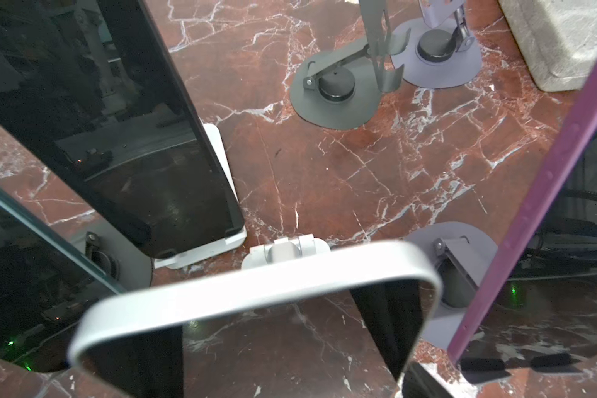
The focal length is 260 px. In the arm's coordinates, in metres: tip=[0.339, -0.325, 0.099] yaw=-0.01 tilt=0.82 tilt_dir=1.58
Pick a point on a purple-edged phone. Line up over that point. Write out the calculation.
Purple-edged phone: at (578, 276)
Where the gripper would land: (300, 356)
Offset right in the picture ≈ 0.098 m
Offset up in the picture ≈ 0.031 m
Picture right, in the arm's axes = (cos(yaw), sin(yaw)) = (cos(-0.01), sin(-0.01)) = (1.000, -0.010)
Picture up, in the arm's axes = (-sin(yaw), cos(yaw)) = (0.010, 1.000)
Move = offset right * picture right + offset up * picture up = 0.098 * (1.000, -0.010) + 0.031 * (0.010, 1.000) = (0.098, 0.030) m
Goal = tip + move = (0.339, -0.325) + (0.098, 0.030) = (0.437, -0.295) m
Length of the move = sqrt(0.098^2 + 0.030^2) = 0.102 m
Lined up already (within 0.02 m)? 0.102 >= 0.02, so no
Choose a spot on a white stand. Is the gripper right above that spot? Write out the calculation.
White stand: at (227, 244)
Where the gripper would land: (300, 356)
Offset right in the picture ≈ -0.052 m
Offset up in the picture ≈ 0.071 m
Picture right, in the arm's axes = (cos(yaw), sin(yaw)) = (cos(-0.01), sin(-0.01)) = (1.000, -0.010)
Picture up, in the arm's axes = (-sin(yaw), cos(yaw)) = (0.010, 1.000)
Move = offset right * picture right + offset up * picture up = -0.052 * (1.000, -0.010) + 0.071 * (0.010, 1.000) = (-0.051, 0.072) m
Goal = tip + move = (0.339, -0.325) + (-0.051, 0.072) = (0.288, -0.253) m
Length of the move = sqrt((-0.051)^2 + 0.072^2) = 0.088 m
Lined up (within 0.02 m)? 0.088 >= 0.02, so no
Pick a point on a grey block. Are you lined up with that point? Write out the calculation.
Grey block: at (562, 31)
Where the gripper would land: (300, 356)
Offset right in the picture ≈ 0.209 m
Offset up in the picture ≈ 0.222 m
Picture right, in the arm's axes = (cos(yaw), sin(yaw)) = (cos(-0.01), sin(-0.01)) = (1.000, -0.010)
Picture up, in the arm's axes = (-sin(yaw), cos(yaw)) = (0.010, 1.000)
Move = offset right * picture right + offset up * picture up = 0.209 * (1.000, -0.010) + 0.222 * (0.010, 1.000) = (0.211, 0.220) m
Goal = tip + move = (0.339, -0.325) + (0.211, 0.220) = (0.550, -0.105) m
Length of the move = sqrt(0.211^2 + 0.220^2) = 0.305 m
Lined up (within 0.02 m)? 0.305 >= 0.02, so no
